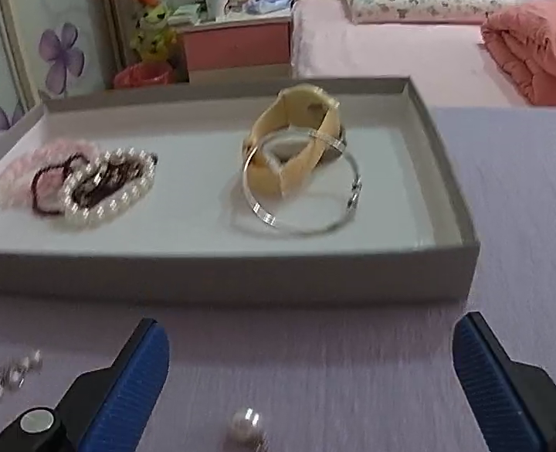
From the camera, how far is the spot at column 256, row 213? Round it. Roughly 29 centimetres.
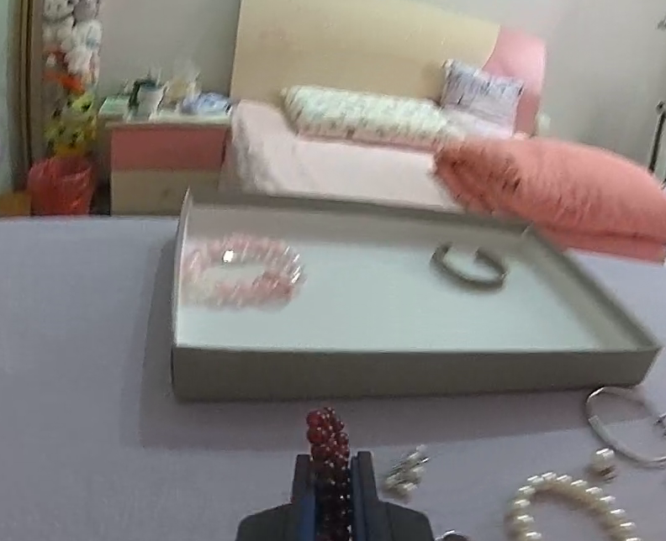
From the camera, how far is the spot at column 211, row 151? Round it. Roughly 189 centimetres.
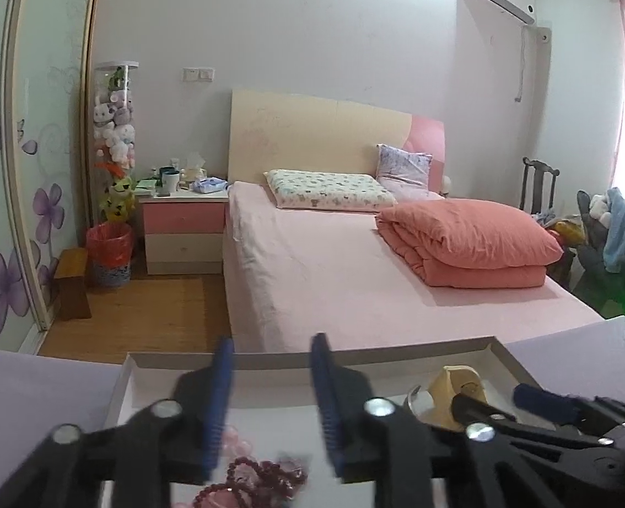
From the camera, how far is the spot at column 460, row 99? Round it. Roughly 221 centimetres.
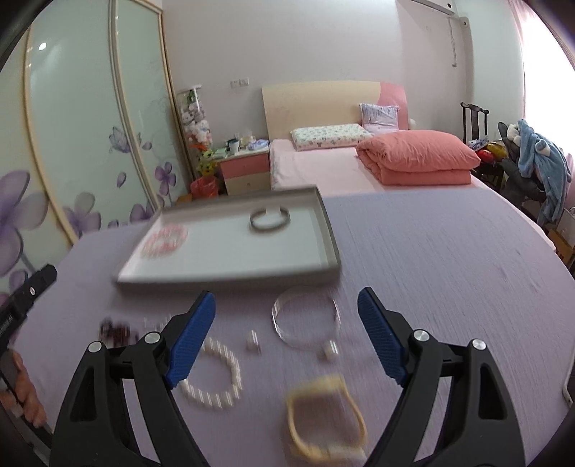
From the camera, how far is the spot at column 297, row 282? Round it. Roughly 24 centimetres.
